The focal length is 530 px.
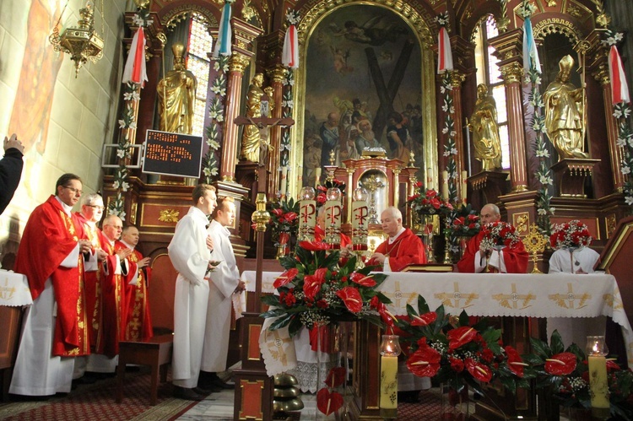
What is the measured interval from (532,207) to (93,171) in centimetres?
650

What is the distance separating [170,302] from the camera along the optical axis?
7.38m

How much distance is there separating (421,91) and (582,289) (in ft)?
23.5

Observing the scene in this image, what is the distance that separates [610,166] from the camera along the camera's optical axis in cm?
841

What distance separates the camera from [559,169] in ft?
27.5

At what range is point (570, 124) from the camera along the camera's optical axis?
8.44 m

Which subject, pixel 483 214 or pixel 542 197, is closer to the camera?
pixel 483 214

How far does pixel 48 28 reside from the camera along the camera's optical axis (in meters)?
5.91

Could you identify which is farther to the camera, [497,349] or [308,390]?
[308,390]

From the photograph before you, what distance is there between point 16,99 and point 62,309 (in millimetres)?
2285

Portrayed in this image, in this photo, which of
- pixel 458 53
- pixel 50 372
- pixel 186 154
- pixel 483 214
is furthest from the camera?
pixel 458 53

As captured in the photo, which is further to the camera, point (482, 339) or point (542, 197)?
point (542, 197)

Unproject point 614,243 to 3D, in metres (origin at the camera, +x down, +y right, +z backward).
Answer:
(0.29, 2.66, -4.68)

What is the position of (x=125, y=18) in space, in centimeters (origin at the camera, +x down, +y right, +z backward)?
(-310, -308, -846)

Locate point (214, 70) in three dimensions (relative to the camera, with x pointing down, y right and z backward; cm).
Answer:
(-239, -174, -898)

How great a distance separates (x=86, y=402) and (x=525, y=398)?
3.44 metres

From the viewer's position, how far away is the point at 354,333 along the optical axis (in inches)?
161

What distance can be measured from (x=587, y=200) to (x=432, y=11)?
189 inches

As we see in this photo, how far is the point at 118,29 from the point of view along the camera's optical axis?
8.26 metres

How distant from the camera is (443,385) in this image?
3.39 metres

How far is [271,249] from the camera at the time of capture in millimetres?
8867

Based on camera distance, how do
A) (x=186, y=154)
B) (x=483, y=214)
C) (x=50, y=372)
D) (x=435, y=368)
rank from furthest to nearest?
1. (x=186, y=154)
2. (x=483, y=214)
3. (x=50, y=372)
4. (x=435, y=368)

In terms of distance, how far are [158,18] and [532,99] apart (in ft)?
20.8
